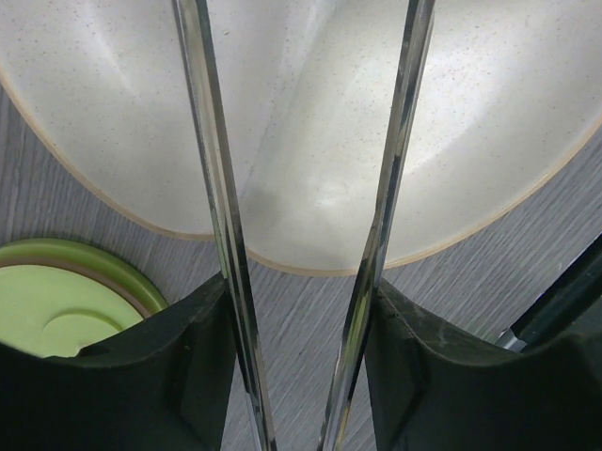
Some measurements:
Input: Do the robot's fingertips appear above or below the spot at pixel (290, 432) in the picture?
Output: above
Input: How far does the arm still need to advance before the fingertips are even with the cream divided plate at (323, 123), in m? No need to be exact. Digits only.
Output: 0.04
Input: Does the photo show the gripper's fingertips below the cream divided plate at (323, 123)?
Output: yes
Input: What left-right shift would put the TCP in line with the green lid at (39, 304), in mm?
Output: left 136
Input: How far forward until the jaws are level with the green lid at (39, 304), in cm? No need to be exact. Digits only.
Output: 2
